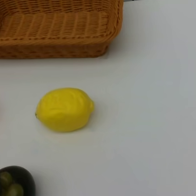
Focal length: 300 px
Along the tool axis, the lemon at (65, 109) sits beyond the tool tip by 27.7cm.
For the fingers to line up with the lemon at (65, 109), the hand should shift 4.2cm to the left.
